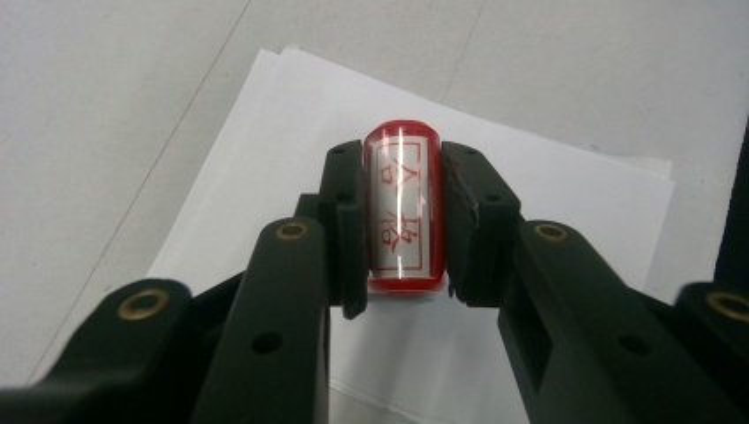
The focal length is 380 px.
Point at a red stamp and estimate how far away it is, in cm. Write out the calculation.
Pixel: (401, 212)
Edges: (400, 120), (406, 291)
Size in pixels = √((406 - 400)² + (291 - 120)²) = 171 px
Physical size ≈ 4.8 cm
Depth = focal length × physical size / size in pixels = 380 × 4.8 / 171 = 10.7 cm
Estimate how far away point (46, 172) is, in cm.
14.6
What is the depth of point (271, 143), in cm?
14.4
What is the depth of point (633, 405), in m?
0.045
